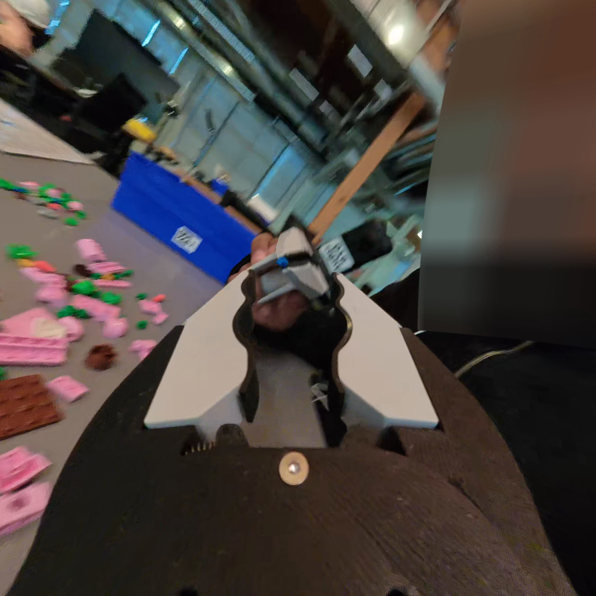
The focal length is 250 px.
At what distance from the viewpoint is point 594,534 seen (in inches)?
5.83

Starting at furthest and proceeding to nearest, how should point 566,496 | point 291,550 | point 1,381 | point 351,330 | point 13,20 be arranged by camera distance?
point 13,20 → point 566,496 → point 1,381 → point 351,330 → point 291,550

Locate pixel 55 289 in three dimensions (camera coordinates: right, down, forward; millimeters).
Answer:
(-186, -7, 192)

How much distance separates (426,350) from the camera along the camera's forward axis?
0.083 m

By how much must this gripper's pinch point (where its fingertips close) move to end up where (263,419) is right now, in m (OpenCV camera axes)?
(-0.033, 0.131, 0.087)

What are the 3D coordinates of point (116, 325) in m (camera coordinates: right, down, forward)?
(-0.147, 0.022, 0.202)

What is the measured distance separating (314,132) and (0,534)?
19.240ft

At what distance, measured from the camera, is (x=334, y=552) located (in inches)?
1.58

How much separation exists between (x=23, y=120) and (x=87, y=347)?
65.0 centimetres

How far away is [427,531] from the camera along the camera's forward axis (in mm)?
42

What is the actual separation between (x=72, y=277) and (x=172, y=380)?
234mm

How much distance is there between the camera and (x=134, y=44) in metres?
4.513

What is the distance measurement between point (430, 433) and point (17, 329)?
0.223 meters

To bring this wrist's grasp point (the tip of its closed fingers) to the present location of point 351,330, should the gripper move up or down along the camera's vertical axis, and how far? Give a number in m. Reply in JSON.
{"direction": "down", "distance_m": 0.026}

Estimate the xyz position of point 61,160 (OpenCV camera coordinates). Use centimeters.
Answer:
(-43.6, -25.3, 46.1)

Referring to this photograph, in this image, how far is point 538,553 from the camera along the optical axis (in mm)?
43

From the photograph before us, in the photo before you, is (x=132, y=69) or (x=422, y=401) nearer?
(x=422, y=401)

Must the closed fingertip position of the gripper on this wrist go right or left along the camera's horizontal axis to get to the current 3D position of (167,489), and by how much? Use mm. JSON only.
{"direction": "left", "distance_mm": 25}

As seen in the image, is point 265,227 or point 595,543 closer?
point 595,543

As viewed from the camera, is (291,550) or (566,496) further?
(566,496)

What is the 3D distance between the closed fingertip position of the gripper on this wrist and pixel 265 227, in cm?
167.5

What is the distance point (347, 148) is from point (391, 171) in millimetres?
1041

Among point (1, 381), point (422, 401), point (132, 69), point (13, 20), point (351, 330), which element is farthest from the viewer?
point (132, 69)

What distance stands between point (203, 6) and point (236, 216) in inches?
183.50

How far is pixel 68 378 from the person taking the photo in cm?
15.3

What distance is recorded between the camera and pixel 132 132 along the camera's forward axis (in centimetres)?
291.3

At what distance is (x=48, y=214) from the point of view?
28.0 cm
